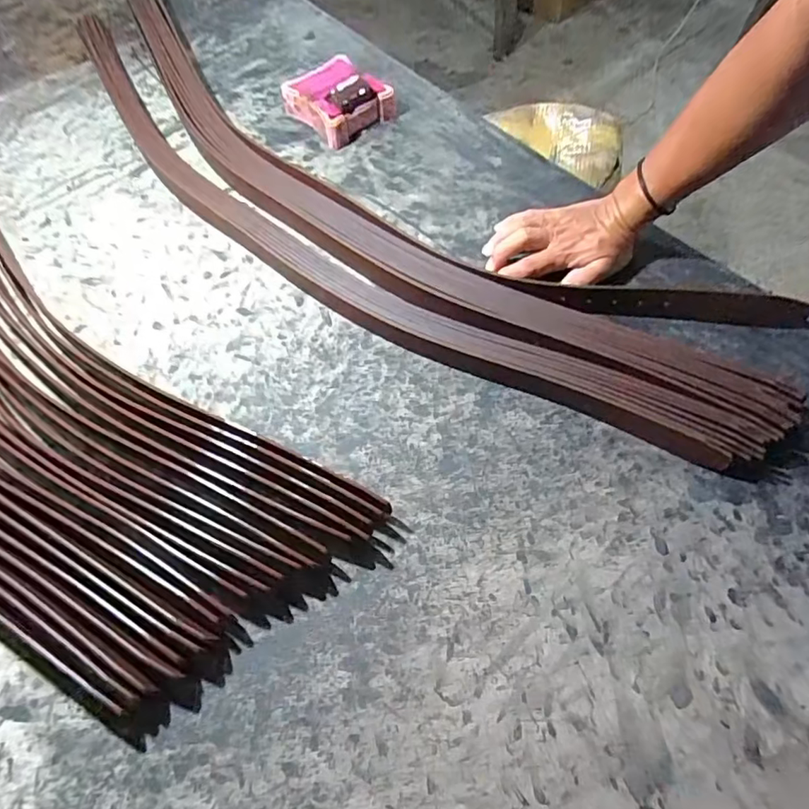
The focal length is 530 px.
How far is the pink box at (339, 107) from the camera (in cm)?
69.6
